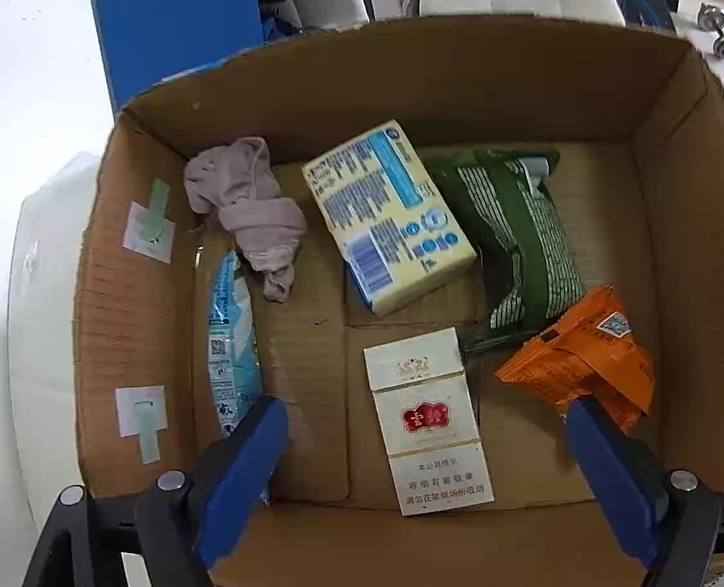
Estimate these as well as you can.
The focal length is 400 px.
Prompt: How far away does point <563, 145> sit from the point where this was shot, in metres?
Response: approximately 0.22 metres

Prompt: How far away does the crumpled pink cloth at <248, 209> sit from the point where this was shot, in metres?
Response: approximately 0.23 metres

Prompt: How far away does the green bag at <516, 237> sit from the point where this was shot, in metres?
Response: approximately 0.18 metres

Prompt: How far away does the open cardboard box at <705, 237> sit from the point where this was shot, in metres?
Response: approximately 0.14 metres

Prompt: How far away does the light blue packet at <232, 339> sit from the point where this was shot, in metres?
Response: approximately 0.24 metres

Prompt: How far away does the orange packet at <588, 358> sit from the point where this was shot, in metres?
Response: approximately 0.15 metres

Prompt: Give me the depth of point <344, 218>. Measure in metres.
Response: approximately 0.21 metres

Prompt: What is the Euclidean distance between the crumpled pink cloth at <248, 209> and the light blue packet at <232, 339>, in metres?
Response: approximately 0.08 metres

